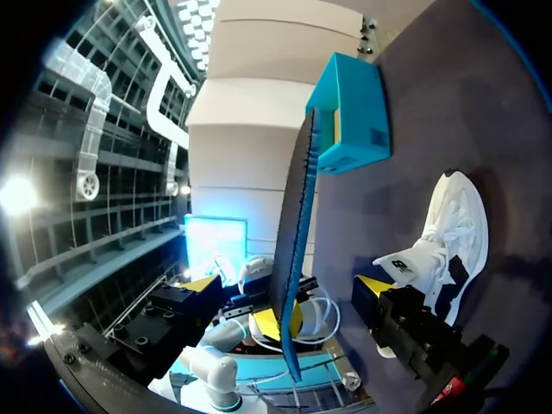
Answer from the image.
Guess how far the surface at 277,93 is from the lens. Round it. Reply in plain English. The surface at 277,93 is at a depth of 1.64 metres.
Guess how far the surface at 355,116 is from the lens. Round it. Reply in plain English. The surface at 355,116 is at a depth of 0.35 metres.
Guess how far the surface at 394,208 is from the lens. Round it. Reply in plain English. The surface at 394,208 is at a depth of 0.37 metres.
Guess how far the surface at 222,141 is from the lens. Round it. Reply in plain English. The surface at 222,141 is at a depth of 1.59 metres.
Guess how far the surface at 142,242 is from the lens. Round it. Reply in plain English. The surface at 142,242 is at a depth of 4.77 metres.
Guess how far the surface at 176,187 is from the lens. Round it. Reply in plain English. The surface at 176,187 is at a depth of 5.80 metres.
